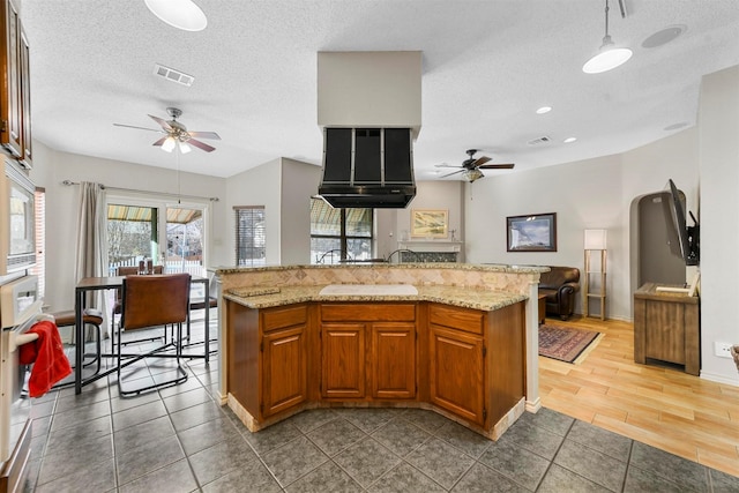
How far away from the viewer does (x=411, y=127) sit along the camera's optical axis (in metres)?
2.40

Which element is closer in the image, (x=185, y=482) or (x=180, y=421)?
(x=185, y=482)

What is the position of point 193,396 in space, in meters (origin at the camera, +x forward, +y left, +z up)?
(2.54, 1.50, -1.28)

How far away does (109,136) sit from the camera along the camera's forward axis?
3797 millimetres

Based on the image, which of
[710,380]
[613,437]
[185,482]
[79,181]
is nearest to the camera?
[185,482]

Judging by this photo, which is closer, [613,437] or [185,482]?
[185,482]

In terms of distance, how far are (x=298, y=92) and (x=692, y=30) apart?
3065 millimetres

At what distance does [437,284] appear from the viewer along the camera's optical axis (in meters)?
2.65

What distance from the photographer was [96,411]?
2316mm

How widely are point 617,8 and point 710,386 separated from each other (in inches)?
125

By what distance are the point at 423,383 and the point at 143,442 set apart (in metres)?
1.92

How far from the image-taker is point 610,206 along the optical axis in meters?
4.99

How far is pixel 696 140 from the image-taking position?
372 centimetres

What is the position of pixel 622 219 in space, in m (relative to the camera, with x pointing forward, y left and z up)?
(4.86, -4.13, 0.43)

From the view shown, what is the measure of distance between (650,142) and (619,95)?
7.20 feet

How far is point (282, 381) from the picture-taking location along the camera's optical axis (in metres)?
2.09

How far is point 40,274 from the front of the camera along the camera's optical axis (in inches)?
158

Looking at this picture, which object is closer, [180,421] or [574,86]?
[180,421]

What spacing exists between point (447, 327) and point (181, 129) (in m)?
3.22

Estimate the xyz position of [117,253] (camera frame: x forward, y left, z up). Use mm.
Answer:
(4871, 4125, -113)

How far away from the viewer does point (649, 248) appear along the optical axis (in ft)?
17.0

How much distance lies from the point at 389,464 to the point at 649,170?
216 inches

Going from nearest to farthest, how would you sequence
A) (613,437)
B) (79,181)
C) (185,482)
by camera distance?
1. (185,482)
2. (613,437)
3. (79,181)
